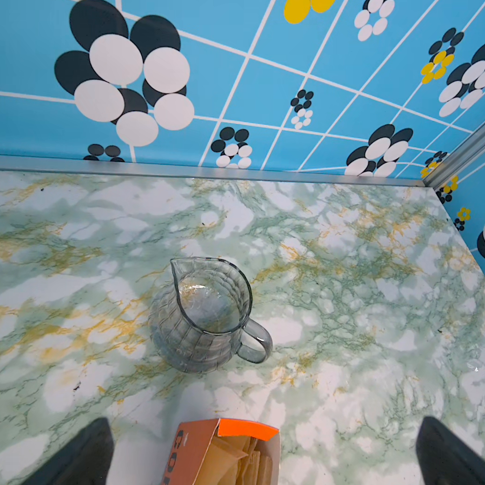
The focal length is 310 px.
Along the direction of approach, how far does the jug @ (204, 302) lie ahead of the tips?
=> 27.2 cm
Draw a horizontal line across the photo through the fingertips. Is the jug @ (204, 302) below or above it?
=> above
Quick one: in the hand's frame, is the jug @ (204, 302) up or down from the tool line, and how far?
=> down: 14.3 cm
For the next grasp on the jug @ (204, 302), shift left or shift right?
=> left
